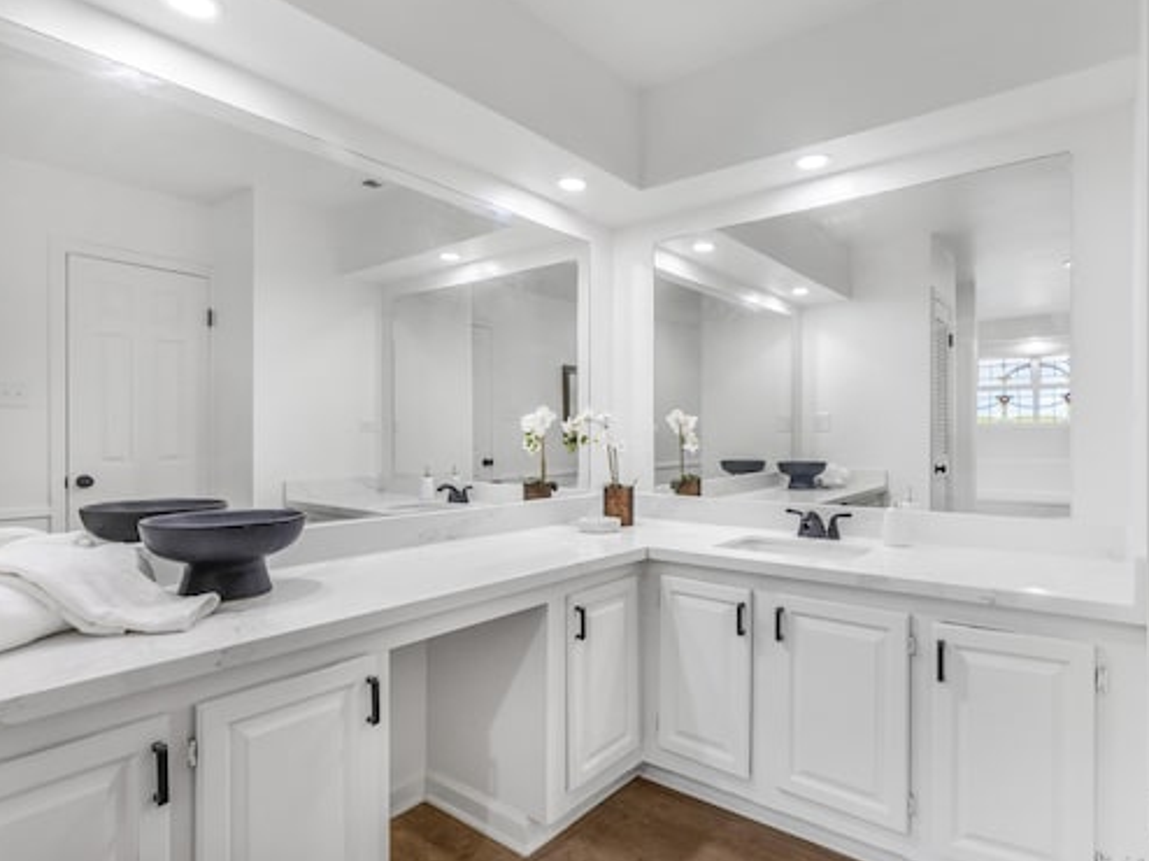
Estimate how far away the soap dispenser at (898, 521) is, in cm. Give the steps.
Opposite edges: (905, 489), (903, 547)
Real size ≈ 20.5 cm
Size in pixels = √((905 - 903)² + (547 - 489)²) = 58 px
Focal length ≈ 650 px
Distance from the camera = focal length · real size / size in pixels = 650 · 20.5 / 58 = 229.7 cm
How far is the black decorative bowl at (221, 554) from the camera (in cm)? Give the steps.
Opposite edges: (138, 527), (304, 527)
Real size ≈ 37.4 cm
Size in pixels = 304 - 138 = 166 px
Distance from the camera = focal length · real size / size in pixels = 650 · 37.4 / 166 = 146.4 cm
